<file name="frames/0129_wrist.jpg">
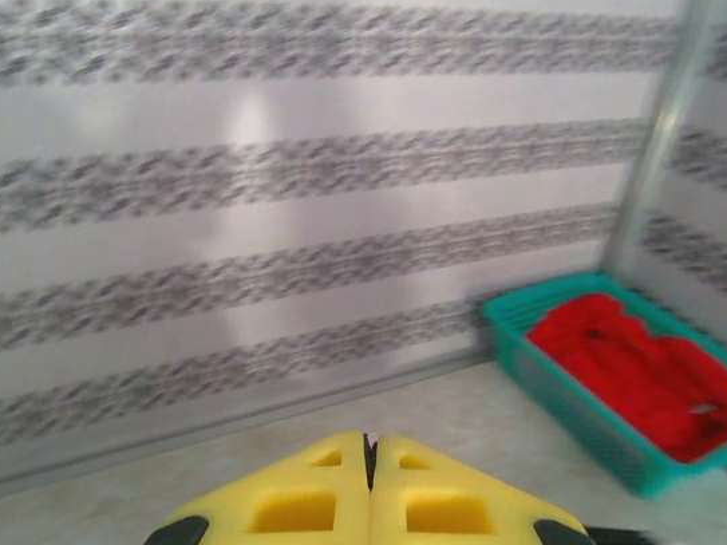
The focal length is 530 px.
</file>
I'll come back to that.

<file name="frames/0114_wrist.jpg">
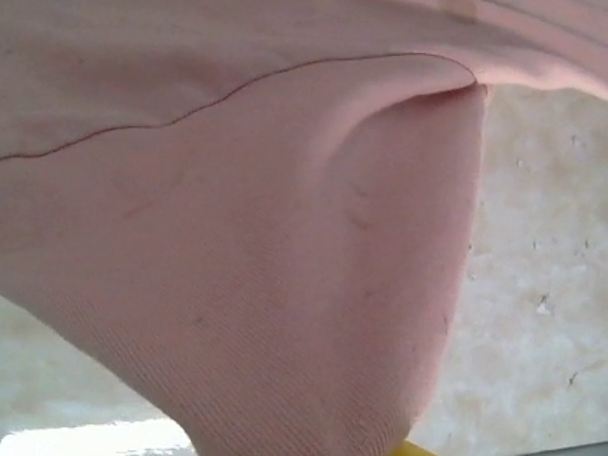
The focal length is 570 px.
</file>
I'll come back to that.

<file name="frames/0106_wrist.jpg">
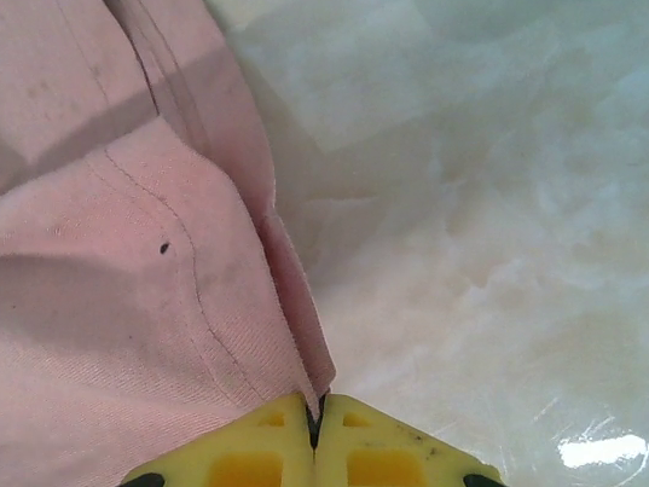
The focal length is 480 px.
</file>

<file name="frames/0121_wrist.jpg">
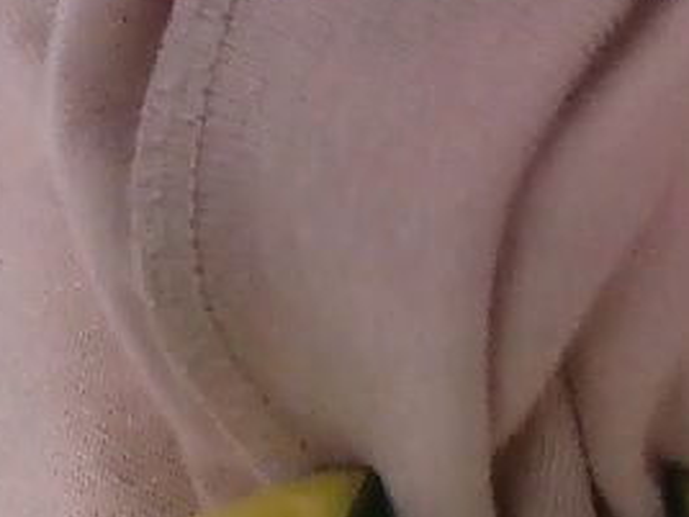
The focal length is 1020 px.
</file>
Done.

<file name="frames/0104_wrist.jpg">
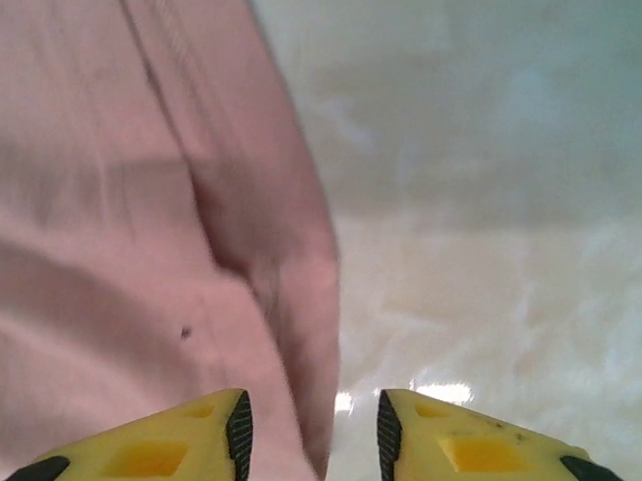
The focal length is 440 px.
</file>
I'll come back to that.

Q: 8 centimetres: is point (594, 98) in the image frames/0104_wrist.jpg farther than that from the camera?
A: Yes
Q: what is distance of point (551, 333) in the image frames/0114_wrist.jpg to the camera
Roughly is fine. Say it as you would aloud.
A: Thirty-seven centimetres
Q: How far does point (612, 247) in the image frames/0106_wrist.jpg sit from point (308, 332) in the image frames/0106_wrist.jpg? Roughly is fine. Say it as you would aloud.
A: Nine centimetres
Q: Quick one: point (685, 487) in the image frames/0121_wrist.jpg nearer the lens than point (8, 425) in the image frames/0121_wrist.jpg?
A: Yes
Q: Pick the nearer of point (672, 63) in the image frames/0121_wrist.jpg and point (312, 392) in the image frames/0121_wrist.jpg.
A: Point (672, 63) in the image frames/0121_wrist.jpg
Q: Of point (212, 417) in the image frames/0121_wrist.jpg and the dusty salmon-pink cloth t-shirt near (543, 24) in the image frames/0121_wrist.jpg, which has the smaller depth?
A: The dusty salmon-pink cloth t-shirt near (543, 24) in the image frames/0121_wrist.jpg
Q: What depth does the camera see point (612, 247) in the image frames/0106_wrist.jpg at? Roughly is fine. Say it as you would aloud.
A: Fourteen centimetres
